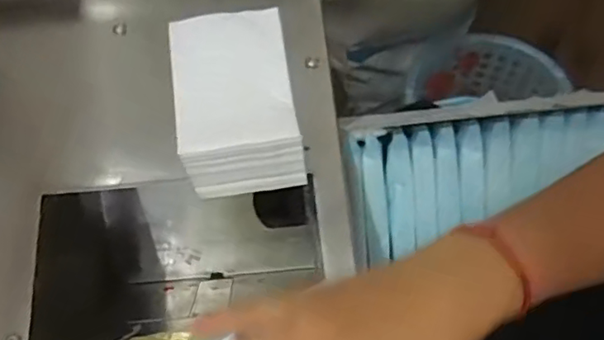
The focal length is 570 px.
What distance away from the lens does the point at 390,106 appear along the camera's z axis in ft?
3.453

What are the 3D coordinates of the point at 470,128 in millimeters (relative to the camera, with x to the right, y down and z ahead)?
(118, -28, 415)

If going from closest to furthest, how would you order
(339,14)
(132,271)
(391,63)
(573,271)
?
(573,271), (132,271), (339,14), (391,63)

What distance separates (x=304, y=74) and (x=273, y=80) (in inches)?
2.70

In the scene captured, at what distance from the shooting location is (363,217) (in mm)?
412

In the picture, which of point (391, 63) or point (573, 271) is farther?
point (391, 63)

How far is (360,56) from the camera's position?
3.148 feet

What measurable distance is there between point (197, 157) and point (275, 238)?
0.737 feet

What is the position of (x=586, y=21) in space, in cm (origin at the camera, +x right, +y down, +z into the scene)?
(50.6, -26.1, 109.3)

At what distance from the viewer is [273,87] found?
337mm

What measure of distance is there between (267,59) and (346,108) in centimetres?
69.2

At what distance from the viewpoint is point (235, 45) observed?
13.84 inches

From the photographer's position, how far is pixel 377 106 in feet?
3.446

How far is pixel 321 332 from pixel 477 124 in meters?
0.231

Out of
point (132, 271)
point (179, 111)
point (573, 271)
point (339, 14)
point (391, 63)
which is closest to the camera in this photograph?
point (573, 271)

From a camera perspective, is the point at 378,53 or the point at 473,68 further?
the point at 473,68

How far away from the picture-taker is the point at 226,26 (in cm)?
35.6

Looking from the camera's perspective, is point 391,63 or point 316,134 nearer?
point 316,134

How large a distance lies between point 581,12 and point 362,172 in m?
0.851

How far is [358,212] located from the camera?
0.411 metres

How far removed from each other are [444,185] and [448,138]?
0.109 ft

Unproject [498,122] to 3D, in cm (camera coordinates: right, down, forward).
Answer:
(13.7, -3.2, 41.5)

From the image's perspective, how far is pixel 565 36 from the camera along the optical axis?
112.4 centimetres
